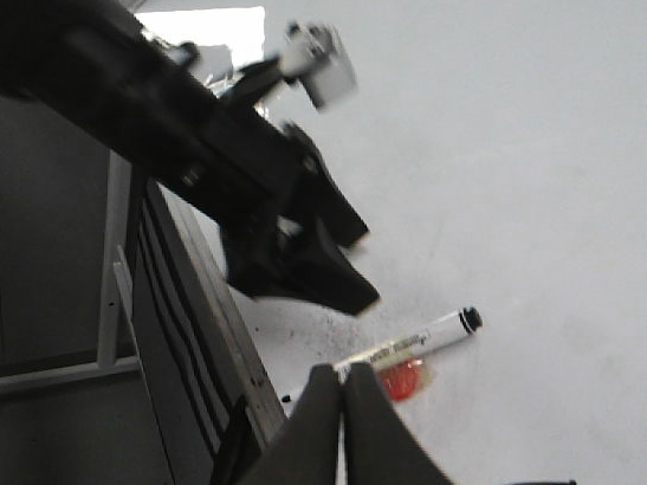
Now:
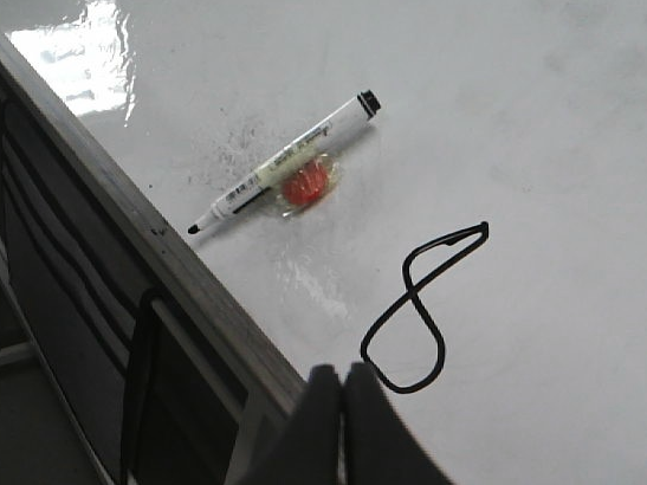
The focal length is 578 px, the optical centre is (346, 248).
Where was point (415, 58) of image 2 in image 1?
[526, 266]
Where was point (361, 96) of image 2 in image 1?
[463, 314]
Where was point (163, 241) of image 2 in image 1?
[260, 395]
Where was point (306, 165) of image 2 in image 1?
[400, 365]
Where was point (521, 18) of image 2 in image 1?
[644, 253]
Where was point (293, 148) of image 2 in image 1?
[390, 349]
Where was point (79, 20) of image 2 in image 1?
hidden
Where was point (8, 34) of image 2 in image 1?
hidden
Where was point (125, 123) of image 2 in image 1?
hidden
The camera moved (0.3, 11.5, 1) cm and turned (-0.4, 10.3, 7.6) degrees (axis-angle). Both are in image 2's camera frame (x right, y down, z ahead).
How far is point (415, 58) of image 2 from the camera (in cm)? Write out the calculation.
Match in image 1: (526, 266)
Lens distortion: small
Without the rotation = (526, 266) rotated by (0.4, -10.3, -7.6) degrees = (418, 245)
Disparity in y = 245 - 58 = 187 px
Pixels from centre = 245 - 248 = -3 px
Depth = (focal length · move down - pixels from centre · move ahead) / disparity = (578 · 11.5 - (-3) · 1) / 187 = (6647 - (-3)) / 187 = 6650 / 187 = 35.6 cm
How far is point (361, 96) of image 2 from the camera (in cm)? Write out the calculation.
Match in image 1: (463, 314)
Lens distortion: small
Without the rotation = (463, 314) rotated by (0.4, -10.3, -7.6) degrees = (365, 300)
Disparity in y = 300 - 96 = 204 px
Pixels from centre = 300 - 248 = 52 px
Depth = (focal length · move down - pixels from centre · move ahead) / disparity = (578 · 11.5 - 52 · 1) / 204 = (6647 - 52) / 204 = 6595 / 204 = 32.3 cm
